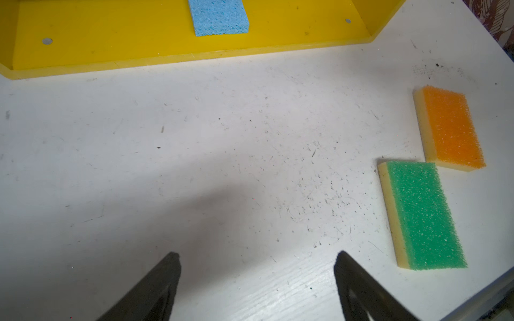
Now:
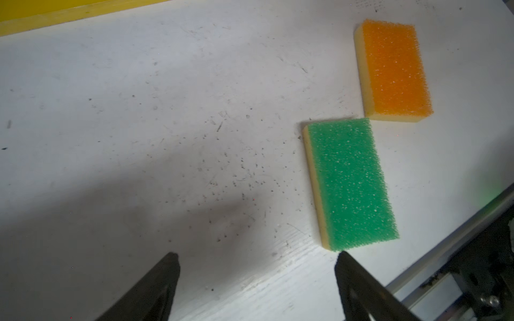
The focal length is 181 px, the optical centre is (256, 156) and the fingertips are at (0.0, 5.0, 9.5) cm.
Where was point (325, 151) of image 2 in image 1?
[403, 184]
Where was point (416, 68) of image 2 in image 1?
[469, 128]
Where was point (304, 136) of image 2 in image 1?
[381, 170]
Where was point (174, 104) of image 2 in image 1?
[280, 131]
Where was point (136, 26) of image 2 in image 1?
[252, 68]
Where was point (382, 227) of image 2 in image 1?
[453, 255]
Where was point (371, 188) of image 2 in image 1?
[441, 221]
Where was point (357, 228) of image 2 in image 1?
[432, 252]
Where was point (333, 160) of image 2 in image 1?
[409, 193]
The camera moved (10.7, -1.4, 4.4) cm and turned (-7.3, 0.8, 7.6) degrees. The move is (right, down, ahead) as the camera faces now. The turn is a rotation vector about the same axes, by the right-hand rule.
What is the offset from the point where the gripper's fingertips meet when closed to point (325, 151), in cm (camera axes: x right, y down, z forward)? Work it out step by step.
Match in image 1: (403, 184)
Lens distortion: small
Corrected for the turn = (403, 184) rotated by (7.3, -0.8, -7.6) degrees = (399, 141)
Disparity in x = 399 − 325 = 74 px
Pixels from centre = 399 − 256 = 143 px
Depth = (focal length × move right − pixels from centre × move ahead) ÷ disparity = (181 × 10.7 − 143 × 4.4) ÷ 74 = (1936.7 − 629.2) ÷ 74 = 1307.5 ÷ 74 = 17.7 cm
Right of the camera = (x − centre x) × depth ÷ focal length = (325 − 256) × 17.7 ÷ 181 = 6.7 cm
Down from the camera = (y − centre y) × depth ÷ focal length = (151 − 156) × 17.7 ÷ 181 = -0.5 cm
From the fingertips = (right, down, depth) − fingertips = (6.7, -0.5, 17.7) − (0.0, 5.0, 9.5) = (6.7, -5.5, 8.2) cm
Would the fingertips close on that exact spot? no
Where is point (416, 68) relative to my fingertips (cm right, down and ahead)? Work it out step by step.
Match in image 1: (469, 128)
Lens distortion: small
Corrected for the turn = (469, 128) rotated by (7.3, -0.8, -7.6) degrees = (464, 76)
Disparity in x = 464 − 416 = 48 px
Pixels from centre = 464 − 256 = 208 px
Depth = (focal length × move right − pixels from centre × move ahead) ÷ disparity = (181 × 10.7 − 208 × 4.4) ÷ 48 = (1936.7 − 915.2) ÷ 48 = 1021.5 ÷ 48 = 21.3 cm
Right of the camera ≈ 19.0 cm
Down from the camera ≈ -9.7 cm
From the fingertips = (right, down, depth) − fingertips = (19.0, -9.7, 21.3) − (0.0, 5.0, 9.5) = (19.0, -14.7, 11.8) cm
Would the fingertips close on that exact spot? no
